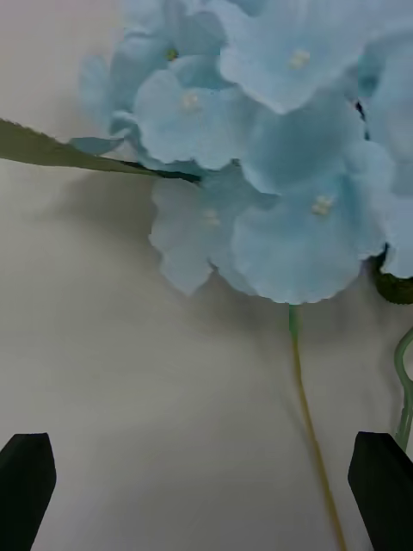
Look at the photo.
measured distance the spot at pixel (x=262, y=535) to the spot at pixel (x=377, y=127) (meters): 0.199
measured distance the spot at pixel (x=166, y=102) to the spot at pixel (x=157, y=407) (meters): 0.140
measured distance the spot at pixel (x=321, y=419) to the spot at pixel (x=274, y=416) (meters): 0.028
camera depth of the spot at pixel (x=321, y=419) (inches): 7.3
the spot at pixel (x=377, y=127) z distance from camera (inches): 3.3
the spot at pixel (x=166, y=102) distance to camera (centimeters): 9.6
